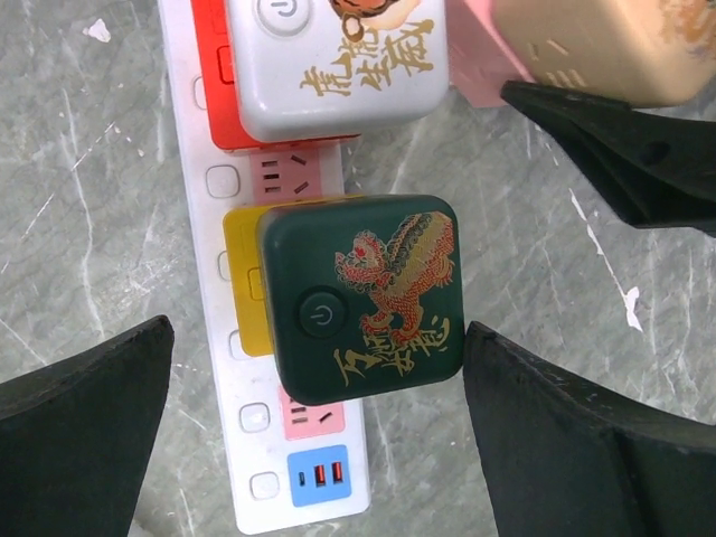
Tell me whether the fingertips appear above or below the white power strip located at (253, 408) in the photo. In the photo, the fingertips are above the white power strip located at (253, 408).
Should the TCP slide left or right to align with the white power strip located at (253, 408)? Pretty sure it's left.
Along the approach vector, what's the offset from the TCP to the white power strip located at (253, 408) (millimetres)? Around 26 millimetres forward.
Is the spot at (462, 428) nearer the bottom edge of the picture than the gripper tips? Yes.
